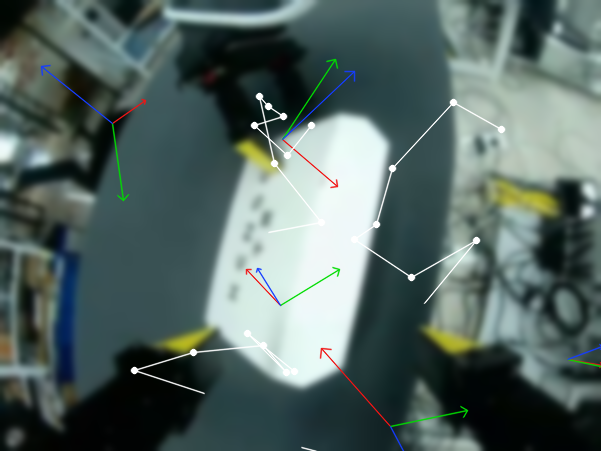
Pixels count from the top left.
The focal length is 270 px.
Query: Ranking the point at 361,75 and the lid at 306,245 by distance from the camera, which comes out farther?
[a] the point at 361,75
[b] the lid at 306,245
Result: [a]
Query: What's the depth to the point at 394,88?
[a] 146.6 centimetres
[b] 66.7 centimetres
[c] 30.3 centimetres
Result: [c]
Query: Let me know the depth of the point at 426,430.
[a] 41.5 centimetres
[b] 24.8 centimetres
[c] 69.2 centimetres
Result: [c]
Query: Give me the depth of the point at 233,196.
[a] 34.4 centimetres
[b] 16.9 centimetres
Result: [a]
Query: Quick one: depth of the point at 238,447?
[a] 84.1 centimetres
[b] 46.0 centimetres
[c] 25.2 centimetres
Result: [c]
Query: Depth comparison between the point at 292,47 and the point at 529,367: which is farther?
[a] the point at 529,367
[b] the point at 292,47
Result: [a]
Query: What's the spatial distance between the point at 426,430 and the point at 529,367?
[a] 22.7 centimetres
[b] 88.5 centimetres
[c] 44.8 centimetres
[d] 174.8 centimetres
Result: [c]
